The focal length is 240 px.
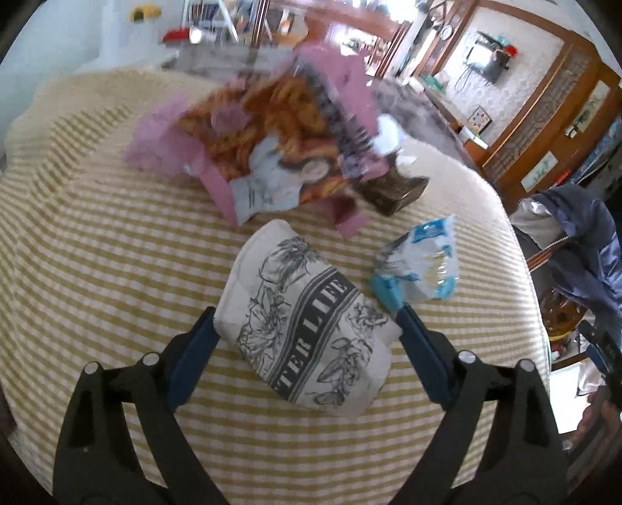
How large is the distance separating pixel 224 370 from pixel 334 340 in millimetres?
70

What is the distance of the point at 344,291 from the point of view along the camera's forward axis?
0.094m

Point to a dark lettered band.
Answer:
(307, 315)

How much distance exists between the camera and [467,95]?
2173mm

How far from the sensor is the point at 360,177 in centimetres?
12.0

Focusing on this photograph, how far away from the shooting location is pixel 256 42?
449 mm

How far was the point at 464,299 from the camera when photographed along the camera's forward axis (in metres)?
0.190

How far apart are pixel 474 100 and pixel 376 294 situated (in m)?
3.359

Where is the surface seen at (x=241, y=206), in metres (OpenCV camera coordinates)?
(-0.040, -0.022, 0.138)

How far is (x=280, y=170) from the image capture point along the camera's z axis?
0.403 ft

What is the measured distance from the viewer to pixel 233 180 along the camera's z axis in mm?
135

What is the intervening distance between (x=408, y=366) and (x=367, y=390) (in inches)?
3.31

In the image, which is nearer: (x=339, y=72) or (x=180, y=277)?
(x=339, y=72)

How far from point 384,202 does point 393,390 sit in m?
0.153

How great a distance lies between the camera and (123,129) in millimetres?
176

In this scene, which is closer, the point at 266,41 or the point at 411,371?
the point at 411,371

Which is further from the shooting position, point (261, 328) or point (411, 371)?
point (411, 371)

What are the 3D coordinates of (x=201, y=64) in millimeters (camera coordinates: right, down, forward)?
(-192, -320, 304)
